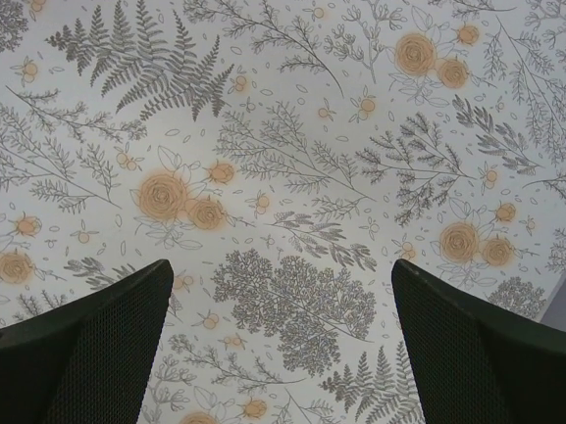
Depth of point (327, 165) from the viewer? (in inches) Return JSON.
Answer: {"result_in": 13.9}
Depth of point (440, 367) from the viewer? (in inches) Return JSON.
Answer: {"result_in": 4.0}
Depth of point (255, 348) from the viewer? (in inches) Return JSON.
Answer: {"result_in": 13.9}
Depth of point (322, 292) from the viewer? (in inches) Return JSON.
Answer: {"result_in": 14.1}
Depth of point (154, 334) from the viewer? (in inches) Return JSON.
Answer: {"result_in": 5.0}
